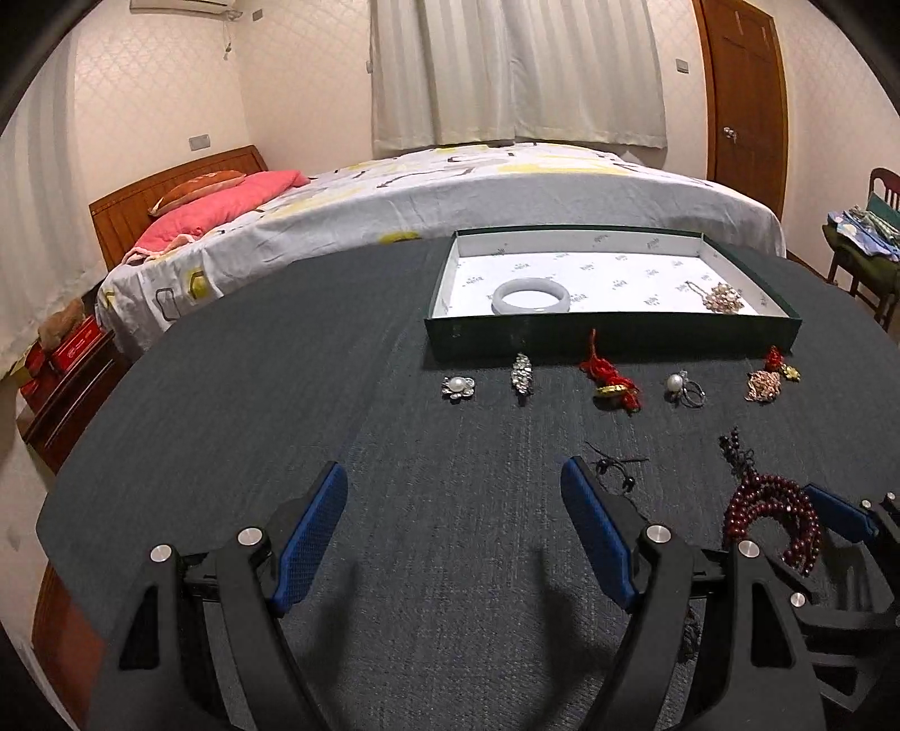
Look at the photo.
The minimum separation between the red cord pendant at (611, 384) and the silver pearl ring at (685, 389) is 21 millimeters.
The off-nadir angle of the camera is 53°.
